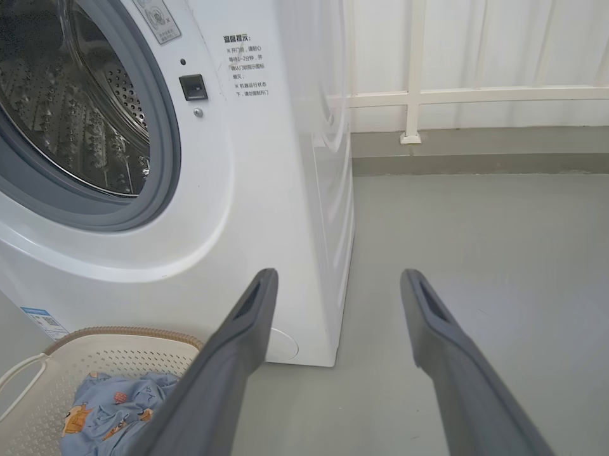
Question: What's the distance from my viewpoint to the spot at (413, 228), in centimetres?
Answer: 79.2 centimetres

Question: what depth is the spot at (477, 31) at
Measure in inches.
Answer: 33.4 inches

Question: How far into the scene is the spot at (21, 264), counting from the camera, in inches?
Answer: 19.0 inches

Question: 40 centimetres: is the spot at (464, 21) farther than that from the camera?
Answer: Yes

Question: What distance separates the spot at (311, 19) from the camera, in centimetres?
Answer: 30.2 centimetres

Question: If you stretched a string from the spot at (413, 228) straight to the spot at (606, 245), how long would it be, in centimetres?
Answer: 43.1 centimetres

